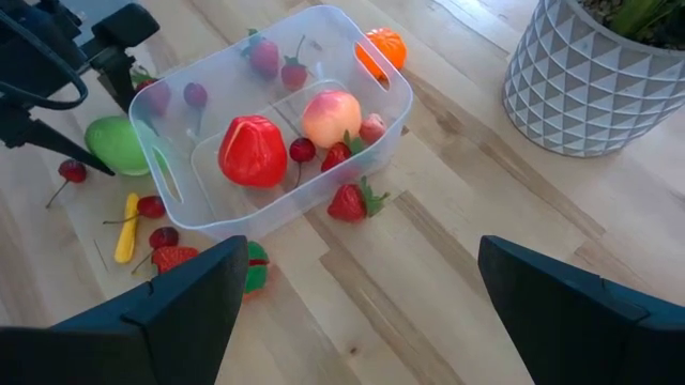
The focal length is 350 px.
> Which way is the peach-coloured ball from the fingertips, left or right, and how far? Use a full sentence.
To be in line with the peach-coloured ball, the fingertips should slide 0.7 inches left.
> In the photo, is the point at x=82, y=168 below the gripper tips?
No.
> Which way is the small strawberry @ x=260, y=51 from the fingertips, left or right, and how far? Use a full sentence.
To be in line with the small strawberry @ x=260, y=51, the fingertips should slide 3.3 inches left.
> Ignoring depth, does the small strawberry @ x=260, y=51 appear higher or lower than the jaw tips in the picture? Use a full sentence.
In the picture, the small strawberry @ x=260, y=51 appears higher than the jaw tips.
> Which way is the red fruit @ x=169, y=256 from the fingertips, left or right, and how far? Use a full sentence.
To be in line with the red fruit @ x=169, y=256, the fingertips should slide 5.8 inches left.
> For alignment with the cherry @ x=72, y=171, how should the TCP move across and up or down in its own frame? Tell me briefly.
Move the gripper 10.6 inches left and 1.7 inches down.
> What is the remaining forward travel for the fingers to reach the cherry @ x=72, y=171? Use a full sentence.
The approach-axis offset between the TCP and the cherry @ x=72, y=171 is 8.7 inches.
